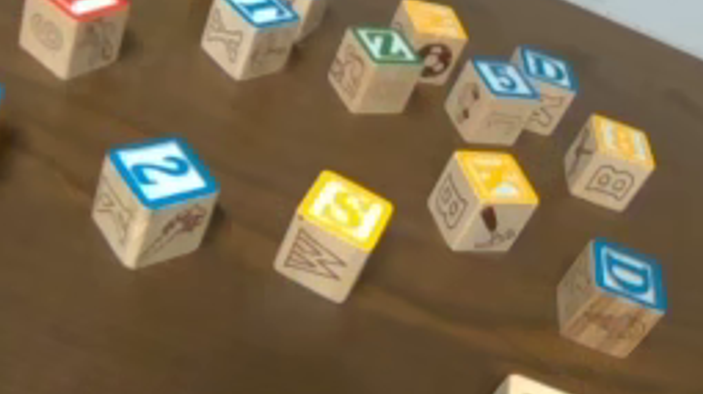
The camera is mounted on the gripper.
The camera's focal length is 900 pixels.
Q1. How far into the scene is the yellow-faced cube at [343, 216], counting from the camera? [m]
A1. 0.319m or so.

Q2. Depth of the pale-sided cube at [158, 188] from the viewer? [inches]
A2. 11.7in, roughly.

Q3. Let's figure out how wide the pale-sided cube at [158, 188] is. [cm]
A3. Something like 4.4cm.

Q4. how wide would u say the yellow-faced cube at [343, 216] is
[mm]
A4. roughly 28mm

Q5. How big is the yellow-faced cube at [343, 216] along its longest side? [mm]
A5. It comes to about 41mm.

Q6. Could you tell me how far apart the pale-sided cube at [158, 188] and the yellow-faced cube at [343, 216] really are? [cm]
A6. 6.6cm

